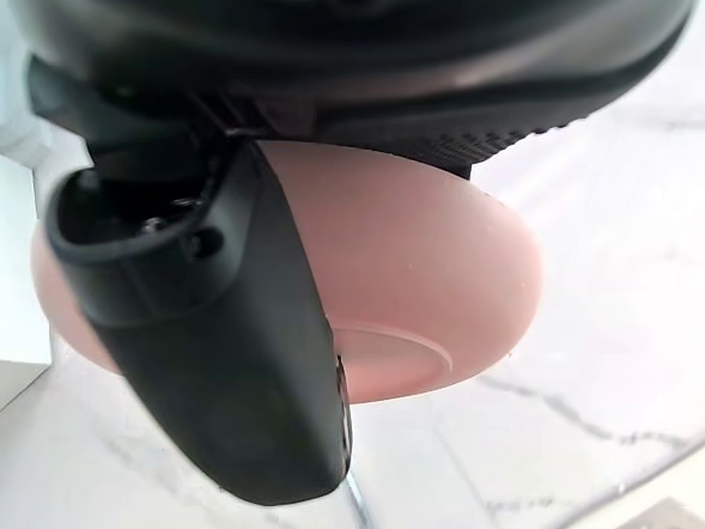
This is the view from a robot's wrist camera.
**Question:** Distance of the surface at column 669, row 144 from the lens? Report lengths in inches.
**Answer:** Roughly 20.3 in

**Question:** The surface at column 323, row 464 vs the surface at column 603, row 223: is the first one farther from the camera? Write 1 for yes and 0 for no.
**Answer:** 0

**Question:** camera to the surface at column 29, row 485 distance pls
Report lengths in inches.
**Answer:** Roughly 33.4 in

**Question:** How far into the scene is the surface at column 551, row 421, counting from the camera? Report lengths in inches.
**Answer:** Roughly 18.8 in

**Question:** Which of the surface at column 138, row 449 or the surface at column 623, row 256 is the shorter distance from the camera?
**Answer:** The surface at column 623, row 256

